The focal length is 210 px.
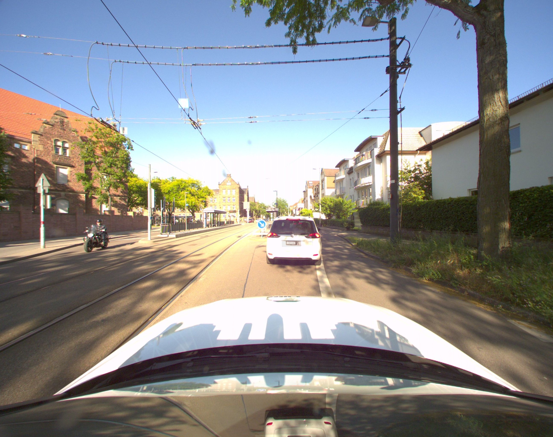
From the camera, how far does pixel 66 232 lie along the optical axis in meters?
19.0

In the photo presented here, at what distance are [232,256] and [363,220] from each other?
13829mm

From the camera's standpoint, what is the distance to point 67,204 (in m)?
31.2

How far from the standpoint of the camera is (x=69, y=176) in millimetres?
31362

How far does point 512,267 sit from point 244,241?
12.4 m

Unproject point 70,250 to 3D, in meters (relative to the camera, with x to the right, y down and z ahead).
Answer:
(-11.68, 1.81, 11.51)

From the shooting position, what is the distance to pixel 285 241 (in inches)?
252

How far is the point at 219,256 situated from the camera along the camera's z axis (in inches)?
338

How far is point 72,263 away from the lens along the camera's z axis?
7.81 meters

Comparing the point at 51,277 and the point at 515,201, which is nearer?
the point at 51,277

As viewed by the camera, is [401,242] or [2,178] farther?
[2,178]

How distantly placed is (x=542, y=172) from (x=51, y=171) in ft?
163

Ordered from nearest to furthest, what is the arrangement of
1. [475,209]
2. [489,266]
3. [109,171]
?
[489,266]
[475,209]
[109,171]

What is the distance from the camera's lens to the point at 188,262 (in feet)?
24.9

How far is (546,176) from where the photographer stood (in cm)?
990

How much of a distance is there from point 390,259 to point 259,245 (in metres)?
6.91

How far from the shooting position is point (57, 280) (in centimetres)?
560

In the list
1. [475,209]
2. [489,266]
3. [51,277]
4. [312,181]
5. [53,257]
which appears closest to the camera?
[489,266]

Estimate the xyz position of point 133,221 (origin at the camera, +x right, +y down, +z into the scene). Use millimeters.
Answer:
(-21186, 654, 29788)

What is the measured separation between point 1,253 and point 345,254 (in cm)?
1592

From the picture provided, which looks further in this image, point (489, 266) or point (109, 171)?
point (109, 171)

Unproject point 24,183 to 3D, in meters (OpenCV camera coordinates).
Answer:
(-34.50, -4.53, 27.86)

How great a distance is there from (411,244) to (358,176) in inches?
1023
